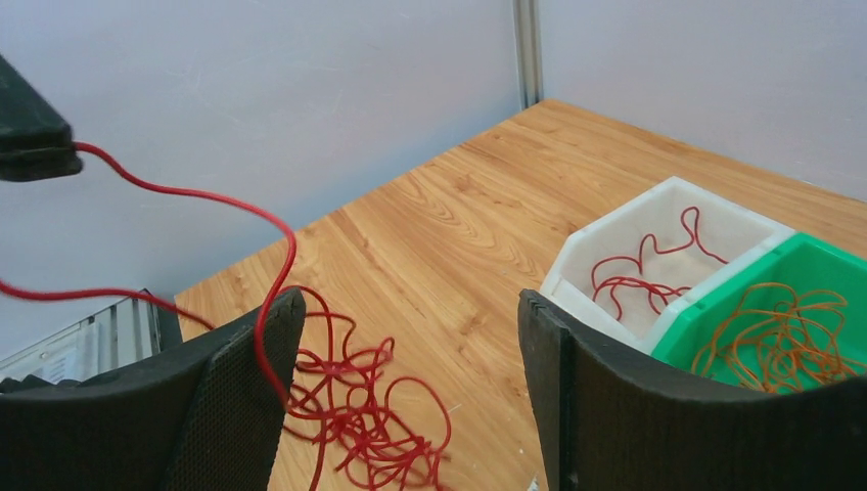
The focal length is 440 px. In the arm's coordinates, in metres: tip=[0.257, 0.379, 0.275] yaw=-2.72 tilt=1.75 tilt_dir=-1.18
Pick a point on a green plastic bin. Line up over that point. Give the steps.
Green plastic bin: pixel (805, 265)
Spot straight below the gripper: below the image
Offset right in the image ≈ 0.280 m
Offset up in the image ≈ 0.162 m
Image right, in the arm's axes = (cos(yaw), sin(yaw)) = (cos(-2.72), sin(-2.72)) = (-0.912, -0.409)
Image up, in the arm's axes = (-sin(yaw), cos(yaw)) = (0.409, -0.912)
Move = offset right × image right + offset up × image up = 0.280 × (-0.912, -0.409) + 0.162 × (0.409, -0.912) = (-0.189, -0.262) m
New position = tip + move = (0.257, 0.379) + (-0.189, -0.262) = (0.068, 0.117) m
Length of the move = √((-0.189)² + (-0.262)²) = 0.323 m
Already lined up (within 0.02 m)? 0.323 ≥ 0.02, so no
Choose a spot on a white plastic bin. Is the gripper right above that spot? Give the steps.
White plastic bin: pixel (738, 234)
Spot straight below the gripper: below the image
Offset right in the image ≈ 0.256 m
Offset up in the image ≈ 0.213 m
Image right, in the arm's axes = (cos(yaw), sin(yaw)) = (cos(-2.72), sin(-2.72)) = (-0.912, -0.409)
Image up, in the arm's axes = (-sin(yaw), cos(yaw)) = (0.409, -0.912)
Move = offset right × image right + offset up × image up = 0.256 × (-0.912, -0.409) + 0.213 × (0.409, -0.912) = (-0.146, -0.299) m
New position = tip + move = (0.257, 0.379) + (-0.146, -0.299) = (0.111, 0.080) m
Length of the move = √((-0.146)² + (-0.299)²) = 0.333 m
Lined up (within 0.02 m)? 0.333 ≥ 0.02, so no
